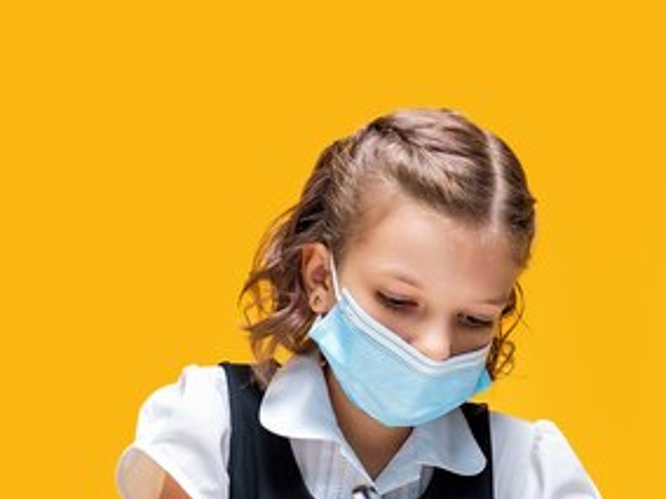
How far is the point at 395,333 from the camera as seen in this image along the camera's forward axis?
1448 mm

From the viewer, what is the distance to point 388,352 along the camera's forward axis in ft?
4.74

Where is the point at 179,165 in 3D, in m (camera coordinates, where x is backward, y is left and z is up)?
(-2.71, 0.24, 0.13)

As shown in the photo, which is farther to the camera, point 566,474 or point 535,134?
point 535,134

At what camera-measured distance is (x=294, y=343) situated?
5.43 feet

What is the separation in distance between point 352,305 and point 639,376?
1.18 metres

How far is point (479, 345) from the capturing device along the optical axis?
1.47 m

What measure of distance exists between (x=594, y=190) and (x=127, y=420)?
804 mm

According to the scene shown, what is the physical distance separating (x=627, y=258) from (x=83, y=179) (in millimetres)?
858

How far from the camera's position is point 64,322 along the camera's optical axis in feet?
8.57

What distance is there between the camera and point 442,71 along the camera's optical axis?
2.72 metres

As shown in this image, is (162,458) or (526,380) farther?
(526,380)

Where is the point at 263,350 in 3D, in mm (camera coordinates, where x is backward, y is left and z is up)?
(-1657, 67, -98)

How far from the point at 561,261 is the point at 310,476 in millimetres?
1121

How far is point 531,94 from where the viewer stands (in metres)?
2.69

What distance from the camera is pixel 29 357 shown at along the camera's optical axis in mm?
2584

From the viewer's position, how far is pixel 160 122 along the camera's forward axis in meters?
2.72

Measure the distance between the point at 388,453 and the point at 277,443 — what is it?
11 centimetres

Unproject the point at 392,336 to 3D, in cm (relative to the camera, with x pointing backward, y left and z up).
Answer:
(-144, -5, -7)

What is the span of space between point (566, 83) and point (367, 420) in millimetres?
1230

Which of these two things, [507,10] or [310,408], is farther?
[507,10]
